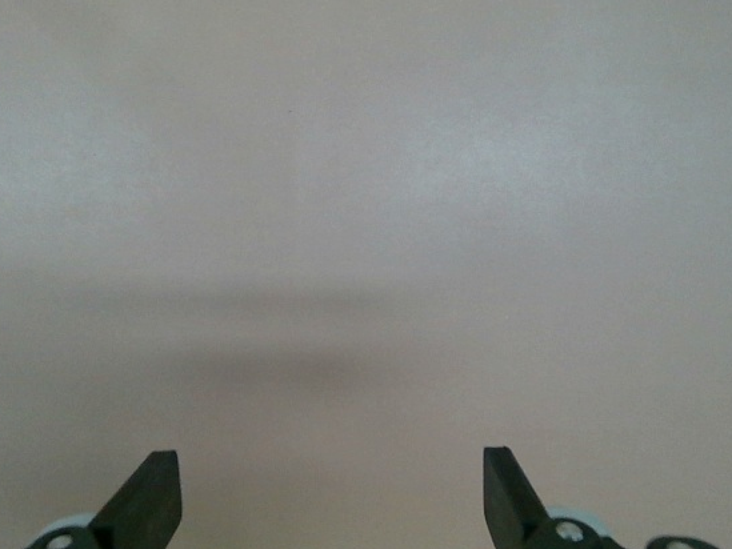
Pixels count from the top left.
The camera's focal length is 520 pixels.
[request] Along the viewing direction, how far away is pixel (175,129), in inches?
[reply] 24.5 inches
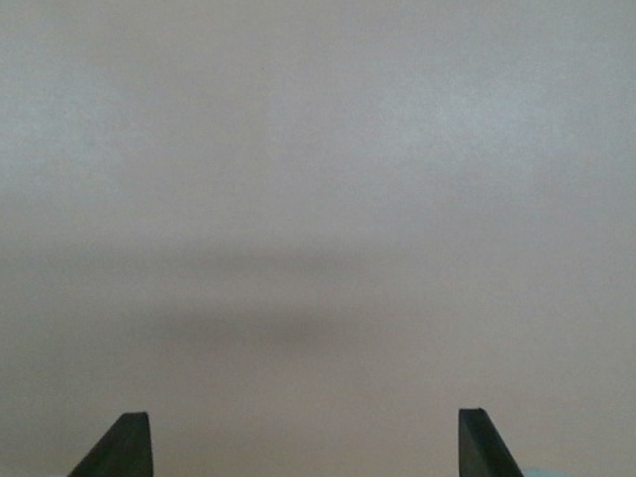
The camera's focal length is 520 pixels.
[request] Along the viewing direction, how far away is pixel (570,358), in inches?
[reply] 23.8 inches
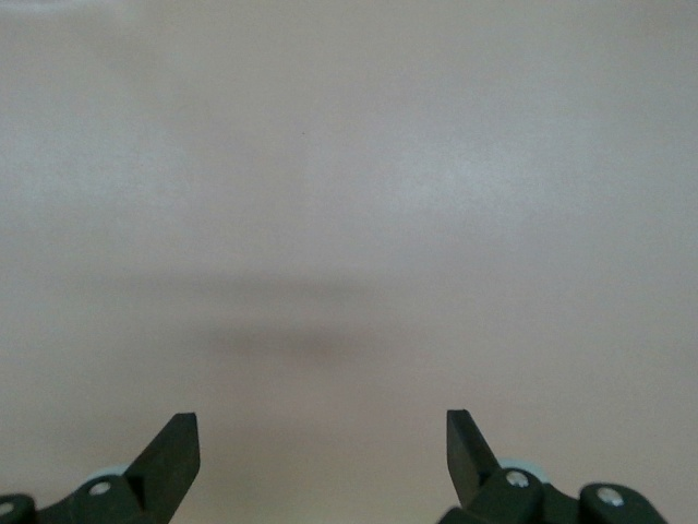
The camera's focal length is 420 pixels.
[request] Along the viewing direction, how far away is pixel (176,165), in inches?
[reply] 24.7 inches
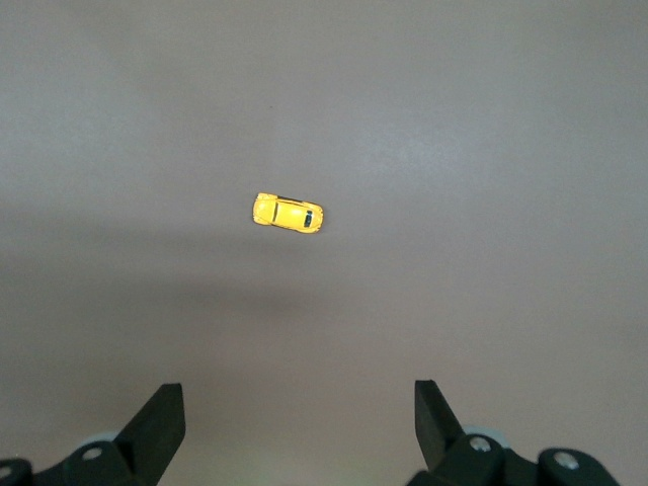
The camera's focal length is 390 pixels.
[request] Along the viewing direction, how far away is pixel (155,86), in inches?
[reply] 23.7 inches
